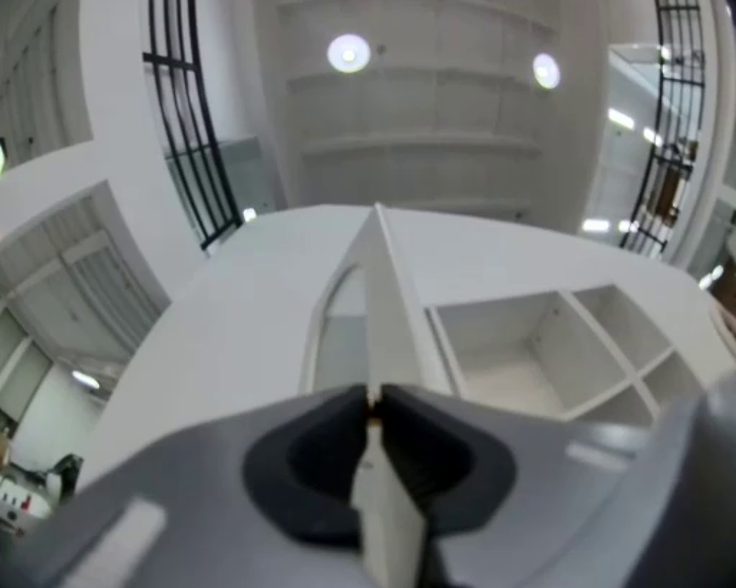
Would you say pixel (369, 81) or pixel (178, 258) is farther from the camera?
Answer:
That would be pixel (369, 81).
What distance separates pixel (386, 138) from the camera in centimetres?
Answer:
About 362 cm from the camera.
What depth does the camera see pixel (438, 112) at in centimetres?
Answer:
Around 335 cm.
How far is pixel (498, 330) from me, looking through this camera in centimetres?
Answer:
Looks like 58 cm.
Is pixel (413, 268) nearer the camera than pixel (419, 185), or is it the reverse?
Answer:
pixel (413, 268)
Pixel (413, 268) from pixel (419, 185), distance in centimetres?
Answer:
roughly 406 cm
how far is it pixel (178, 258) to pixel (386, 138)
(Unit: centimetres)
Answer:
That's roughly 411 cm.
